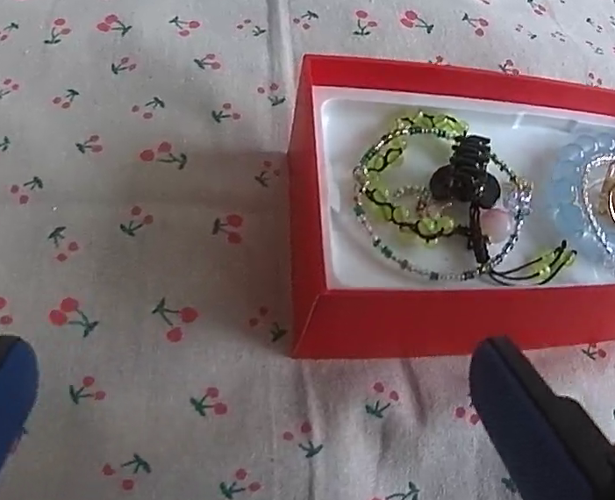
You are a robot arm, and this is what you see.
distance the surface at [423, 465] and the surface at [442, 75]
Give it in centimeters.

14.0

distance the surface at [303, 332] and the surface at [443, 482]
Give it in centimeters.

7.5

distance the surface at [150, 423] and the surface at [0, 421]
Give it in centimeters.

7.8

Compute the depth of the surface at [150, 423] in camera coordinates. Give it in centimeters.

16.1

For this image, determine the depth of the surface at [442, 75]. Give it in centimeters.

19.0

